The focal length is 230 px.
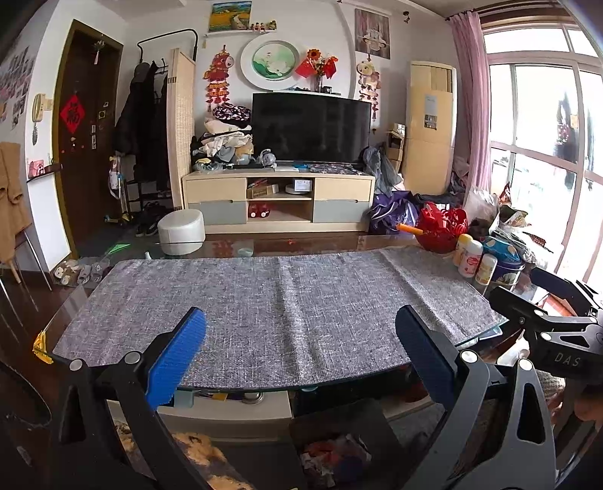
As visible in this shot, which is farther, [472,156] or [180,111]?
[472,156]

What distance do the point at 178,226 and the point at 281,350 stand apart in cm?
116.8

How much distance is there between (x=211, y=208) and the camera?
1.66 meters

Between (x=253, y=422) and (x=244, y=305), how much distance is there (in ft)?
0.82

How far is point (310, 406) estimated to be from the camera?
1.336ft

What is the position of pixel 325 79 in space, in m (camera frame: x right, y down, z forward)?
(0.221, -1.560, 1.795)

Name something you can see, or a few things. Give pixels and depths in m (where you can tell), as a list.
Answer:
- glass tabletop [492, 332]
- grey woven cloth [271, 302]: 0.471 m
- dark bin [340, 423]: 0.354 m

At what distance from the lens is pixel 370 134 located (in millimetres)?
2077

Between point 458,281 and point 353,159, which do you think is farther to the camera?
point 353,159

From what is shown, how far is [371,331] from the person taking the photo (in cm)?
40.1

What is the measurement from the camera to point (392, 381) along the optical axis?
462 mm

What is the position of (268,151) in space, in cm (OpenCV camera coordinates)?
(-26.7, -76.6, 179.7)

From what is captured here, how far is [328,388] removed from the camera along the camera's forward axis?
1.488 ft

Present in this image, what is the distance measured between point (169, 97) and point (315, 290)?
1603 millimetres

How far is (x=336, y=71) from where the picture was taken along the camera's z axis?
5.803ft

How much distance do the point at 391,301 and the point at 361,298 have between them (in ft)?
0.23

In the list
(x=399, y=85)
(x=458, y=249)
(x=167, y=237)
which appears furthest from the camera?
(x=399, y=85)

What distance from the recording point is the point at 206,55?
1.51 m
